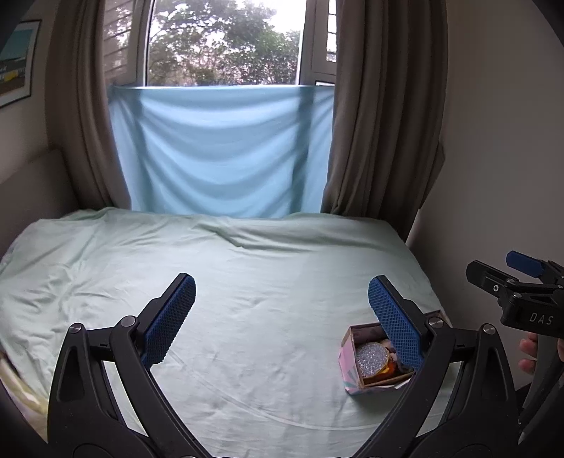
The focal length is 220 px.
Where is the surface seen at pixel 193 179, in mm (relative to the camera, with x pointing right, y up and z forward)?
(-461, 251, 1047)

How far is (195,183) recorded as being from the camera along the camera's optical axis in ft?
3.479

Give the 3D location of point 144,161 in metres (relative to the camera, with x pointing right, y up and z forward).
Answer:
(-0.737, 0.354, 0.964)

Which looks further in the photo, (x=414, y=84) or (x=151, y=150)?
(x=151, y=150)

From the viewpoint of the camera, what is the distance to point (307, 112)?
907 mm

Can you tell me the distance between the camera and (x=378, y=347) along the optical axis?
0.471 m

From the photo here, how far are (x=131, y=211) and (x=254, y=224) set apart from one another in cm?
72.8

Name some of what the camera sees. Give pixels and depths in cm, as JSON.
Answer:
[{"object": "light blue cloth", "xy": [222, 150], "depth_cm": 98.2}, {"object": "bed", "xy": [247, 282], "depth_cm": 72.7}]

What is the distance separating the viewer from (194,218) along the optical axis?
39.45 inches

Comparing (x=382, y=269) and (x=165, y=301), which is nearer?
(x=165, y=301)

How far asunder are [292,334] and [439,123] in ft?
3.524

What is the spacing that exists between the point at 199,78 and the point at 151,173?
0.562 metres

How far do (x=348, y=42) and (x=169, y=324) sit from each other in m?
0.917

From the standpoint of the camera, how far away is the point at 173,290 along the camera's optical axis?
0.090m

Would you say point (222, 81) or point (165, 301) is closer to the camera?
point (165, 301)

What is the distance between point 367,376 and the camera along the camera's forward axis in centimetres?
42.0

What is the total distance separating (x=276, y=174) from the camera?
1.070 m

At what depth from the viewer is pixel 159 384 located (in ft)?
1.290
